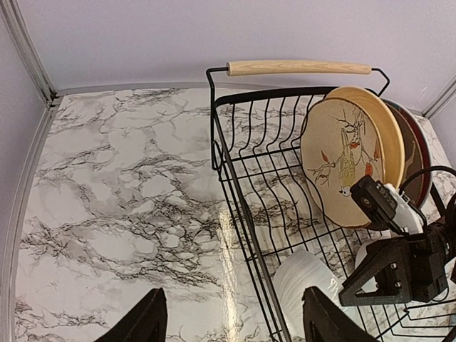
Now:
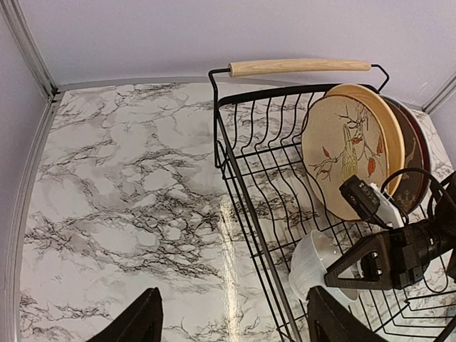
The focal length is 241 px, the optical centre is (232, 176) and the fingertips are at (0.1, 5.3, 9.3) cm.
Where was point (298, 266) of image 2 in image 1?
[297, 275]
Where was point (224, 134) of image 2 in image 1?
[221, 134]
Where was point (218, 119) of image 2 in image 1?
[215, 118]
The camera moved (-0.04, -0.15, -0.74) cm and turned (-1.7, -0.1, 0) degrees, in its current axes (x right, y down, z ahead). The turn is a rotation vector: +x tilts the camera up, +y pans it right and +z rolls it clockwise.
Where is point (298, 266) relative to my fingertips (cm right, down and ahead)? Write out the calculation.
Same point in image 1: (297, 275)
Lens distortion: too large to triangulate
Depth ≈ 27.9 cm
Right of the camera ≈ 8.3 cm
Down from the camera ≈ 11.2 cm
Offset = (right, down, depth) − fingertips = (8.3, 11.2, 27.9) − (0.1, 5.3, 9.3) = (8.2, 5.9, 18.6) cm
Between the fingers? no
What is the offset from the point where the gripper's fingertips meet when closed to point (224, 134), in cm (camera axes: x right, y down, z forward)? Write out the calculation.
Same point in image 1: (221, 134)
Lens distortion: small
Corrected for the turn = (221, 134) rotated by (1.7, 0.1, 0) degrees = (221, 127)
Disparity in y = 127 − 134 = -7 px, too small to triangulate
Depth ≈ 28.4 cm
Right of the camera = (x − centre x) × depth ÷ focal length = (224 − 232) × 28.4 ÷ 241 = -0.9 cm
Down from the camera = (y − centre y) × depth ÷ focal length = (134 − 176) × 28.4 ÷ 241 = -4.9 cm
Offset = (right, down, depth) − fingertips = (-0.9, -4.9, 28.4) − (0.1, 5.3, 9.3) = (-1.0, -10.2, 19.1) cm
Between the fingers? no
